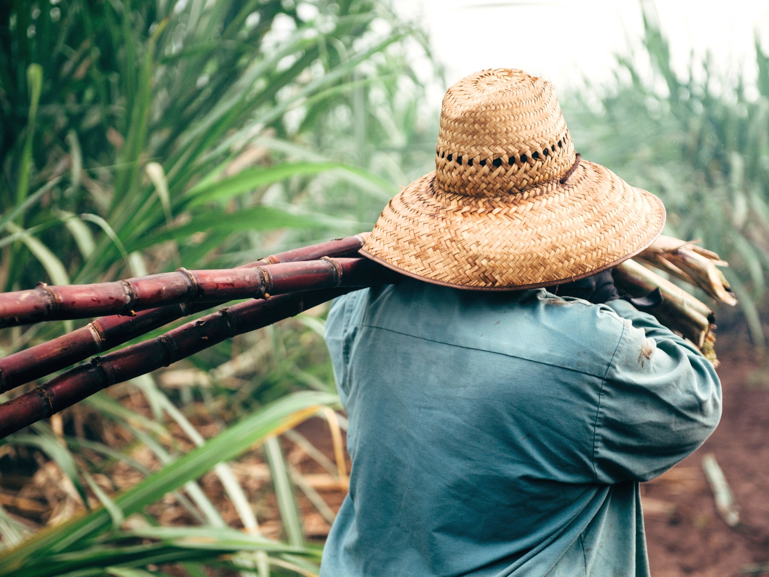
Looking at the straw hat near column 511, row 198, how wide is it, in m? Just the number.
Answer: 0.377
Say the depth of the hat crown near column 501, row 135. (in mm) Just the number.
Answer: 1213
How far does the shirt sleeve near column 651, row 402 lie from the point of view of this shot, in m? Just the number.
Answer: 1.145
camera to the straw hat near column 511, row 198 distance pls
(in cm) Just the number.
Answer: 123.2
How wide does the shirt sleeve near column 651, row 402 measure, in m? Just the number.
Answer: 0.207
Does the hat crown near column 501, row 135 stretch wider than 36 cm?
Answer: No.
